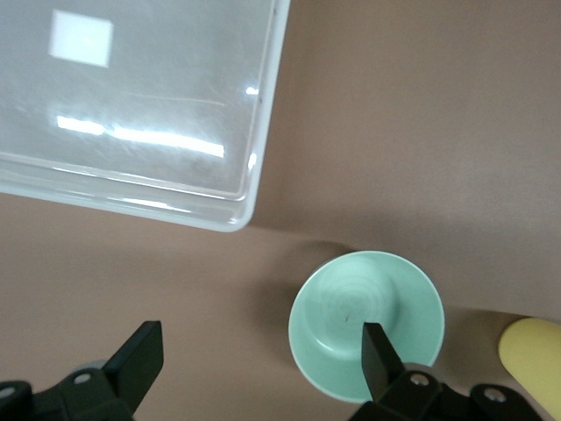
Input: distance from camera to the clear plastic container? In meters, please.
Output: roughly 0.278 meters
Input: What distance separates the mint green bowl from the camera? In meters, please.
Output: roughly 0.300 meters
